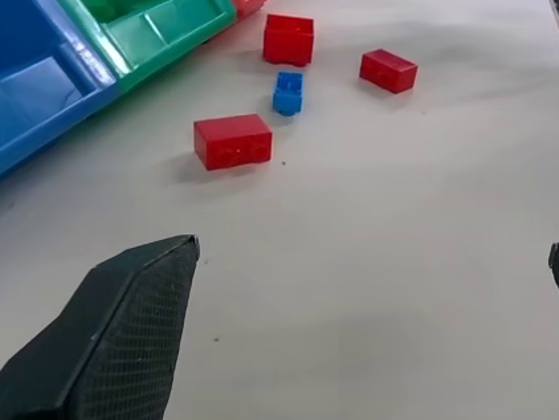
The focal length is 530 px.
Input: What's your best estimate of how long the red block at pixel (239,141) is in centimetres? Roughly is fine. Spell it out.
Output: four centimetres
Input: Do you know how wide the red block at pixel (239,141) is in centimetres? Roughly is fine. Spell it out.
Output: two centimetres
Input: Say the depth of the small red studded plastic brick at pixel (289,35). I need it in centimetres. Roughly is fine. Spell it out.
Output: thirty-three centimetres
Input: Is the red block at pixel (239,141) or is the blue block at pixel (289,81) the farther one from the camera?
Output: the blue block
